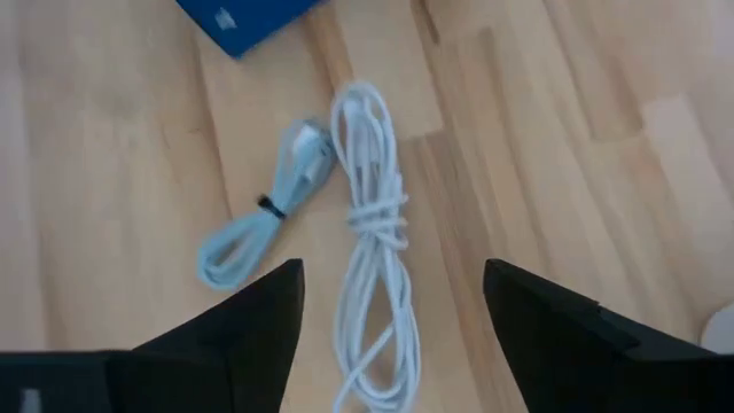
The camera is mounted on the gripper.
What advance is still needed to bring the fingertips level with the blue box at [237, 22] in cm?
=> 13.5 cm along the approach axis.
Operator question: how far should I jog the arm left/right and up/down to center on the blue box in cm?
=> It needs 8.0 cm to the left and 8.0 cm up.
